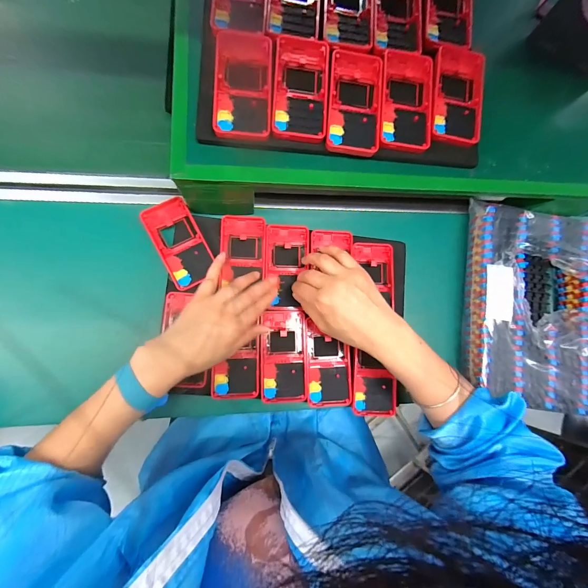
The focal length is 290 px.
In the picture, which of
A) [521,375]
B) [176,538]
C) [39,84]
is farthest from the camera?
[39,84]

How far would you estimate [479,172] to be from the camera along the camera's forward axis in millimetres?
387

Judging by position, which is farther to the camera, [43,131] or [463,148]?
[43,131]

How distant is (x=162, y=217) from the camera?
1.363ft

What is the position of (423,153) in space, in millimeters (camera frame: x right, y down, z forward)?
(162, -176, 368)

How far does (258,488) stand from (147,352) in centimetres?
19.1

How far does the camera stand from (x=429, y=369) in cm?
34.1

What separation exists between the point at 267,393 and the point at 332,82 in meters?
0.397

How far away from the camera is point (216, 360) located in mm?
349

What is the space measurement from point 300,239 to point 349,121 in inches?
6.32

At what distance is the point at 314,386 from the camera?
0.406 metres

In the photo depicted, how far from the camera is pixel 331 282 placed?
34.1 cm

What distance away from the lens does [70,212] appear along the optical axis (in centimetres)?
57.5

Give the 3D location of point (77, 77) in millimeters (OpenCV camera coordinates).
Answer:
(-1168, -1168, 1591)

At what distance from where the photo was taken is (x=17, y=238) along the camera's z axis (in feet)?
1.685

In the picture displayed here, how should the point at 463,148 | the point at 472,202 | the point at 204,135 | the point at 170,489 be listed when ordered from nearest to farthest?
the point at 170,489, the point at 204,135, the point at 463,148, the point at 472,202

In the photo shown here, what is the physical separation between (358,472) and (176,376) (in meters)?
0.271

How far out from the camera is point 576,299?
465mm

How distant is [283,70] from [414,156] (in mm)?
189

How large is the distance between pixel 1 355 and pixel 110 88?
1.857 meters

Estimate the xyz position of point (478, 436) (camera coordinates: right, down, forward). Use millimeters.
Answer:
(203, 156, 323)

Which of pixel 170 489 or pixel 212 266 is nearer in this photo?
pixel 170 489

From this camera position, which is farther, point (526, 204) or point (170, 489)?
point (526, 204)
